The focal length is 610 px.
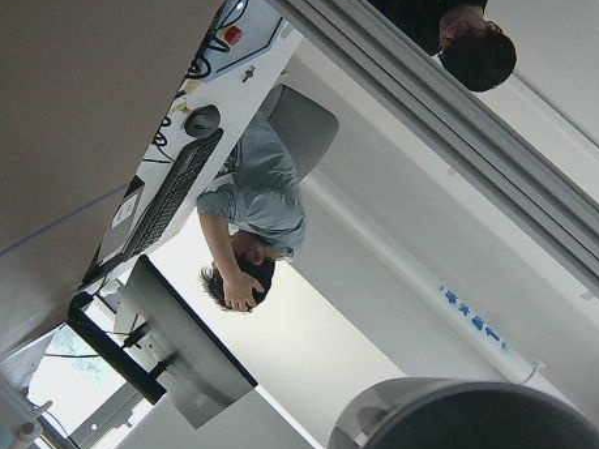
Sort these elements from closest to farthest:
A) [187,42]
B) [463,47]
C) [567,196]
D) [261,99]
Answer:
[567,196] → [187,42] → [261,99] → [463,47]

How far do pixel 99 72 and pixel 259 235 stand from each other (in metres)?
1.389

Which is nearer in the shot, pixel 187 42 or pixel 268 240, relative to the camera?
pixel 187 42

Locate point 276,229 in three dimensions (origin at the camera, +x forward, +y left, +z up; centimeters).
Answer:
(187.6, 7.3, -1.4)

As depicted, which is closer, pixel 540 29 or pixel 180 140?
pixel 180 140

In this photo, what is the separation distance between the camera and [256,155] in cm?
194.1

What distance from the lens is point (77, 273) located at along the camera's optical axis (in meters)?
1.002

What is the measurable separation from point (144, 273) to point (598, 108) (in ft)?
6.316

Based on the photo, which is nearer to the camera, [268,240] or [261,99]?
[261,99]

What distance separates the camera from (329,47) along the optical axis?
595 millimetres

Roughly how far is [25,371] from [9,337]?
28.2cm

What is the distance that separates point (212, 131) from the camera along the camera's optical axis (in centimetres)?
124.7

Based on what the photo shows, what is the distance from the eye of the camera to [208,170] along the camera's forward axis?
1620 millimetres

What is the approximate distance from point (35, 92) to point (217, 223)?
1235mm

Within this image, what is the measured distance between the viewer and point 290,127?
2.171 meters

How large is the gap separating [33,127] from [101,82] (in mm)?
80

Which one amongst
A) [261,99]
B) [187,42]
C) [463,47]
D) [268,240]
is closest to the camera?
[187,42]

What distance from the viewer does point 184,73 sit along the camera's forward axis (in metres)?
0.729

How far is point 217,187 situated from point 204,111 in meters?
0.688

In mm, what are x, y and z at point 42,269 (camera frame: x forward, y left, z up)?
(850, 360, -63)

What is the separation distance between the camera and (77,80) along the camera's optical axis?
55.1 cm

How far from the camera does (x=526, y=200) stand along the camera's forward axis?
0.571 meters

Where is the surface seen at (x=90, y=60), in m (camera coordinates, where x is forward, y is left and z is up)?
(0.542, 0.189, 0.149)
